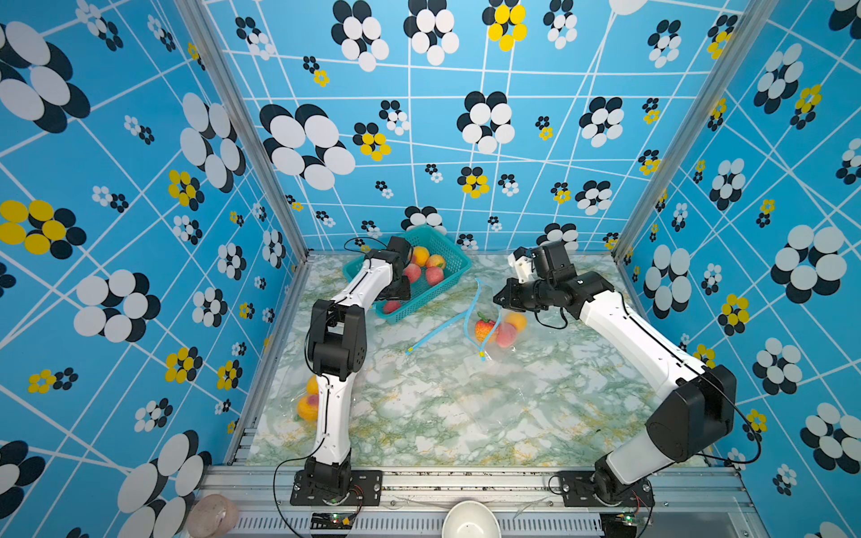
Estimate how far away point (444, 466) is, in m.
0.790
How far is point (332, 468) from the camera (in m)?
0.644
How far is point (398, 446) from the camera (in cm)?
81.4
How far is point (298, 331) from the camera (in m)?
1.023
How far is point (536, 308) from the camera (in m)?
0.709
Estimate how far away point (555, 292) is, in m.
0.603
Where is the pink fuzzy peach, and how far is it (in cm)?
(507, 335), 87.9 cm
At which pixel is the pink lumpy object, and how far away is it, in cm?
(213, 514), 71.1 cm
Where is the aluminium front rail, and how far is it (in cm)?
(417, 499), 74.4 cm
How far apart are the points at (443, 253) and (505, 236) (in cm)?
25.3
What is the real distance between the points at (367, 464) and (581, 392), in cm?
58.6
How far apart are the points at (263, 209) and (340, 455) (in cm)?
76.5
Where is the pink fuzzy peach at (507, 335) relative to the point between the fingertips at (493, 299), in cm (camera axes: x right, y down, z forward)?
4.6, 9.7, 5.8
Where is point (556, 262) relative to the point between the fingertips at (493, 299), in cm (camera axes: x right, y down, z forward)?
8.9, -8.2, -18.9
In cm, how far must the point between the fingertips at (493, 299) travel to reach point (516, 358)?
24.5
